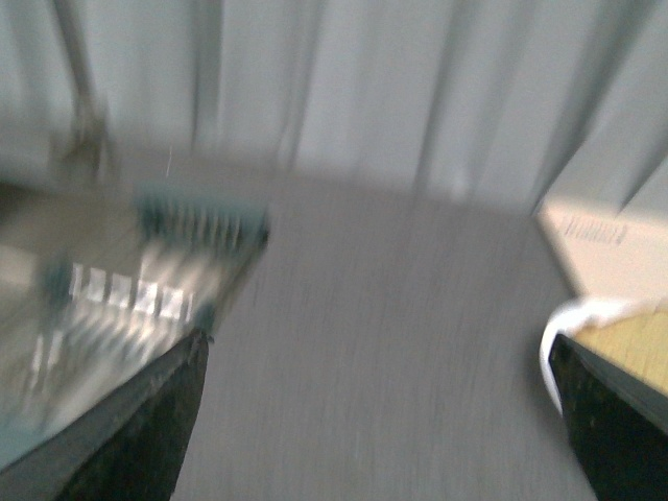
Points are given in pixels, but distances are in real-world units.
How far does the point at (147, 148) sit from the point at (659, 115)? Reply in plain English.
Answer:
Approximately 736 mm.
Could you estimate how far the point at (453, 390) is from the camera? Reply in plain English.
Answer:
That's 356 mm.
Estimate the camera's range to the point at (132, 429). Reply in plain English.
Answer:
That's 71 mm.
